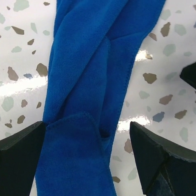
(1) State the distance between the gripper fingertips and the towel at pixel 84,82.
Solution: I estimate 5.6 centimetres.
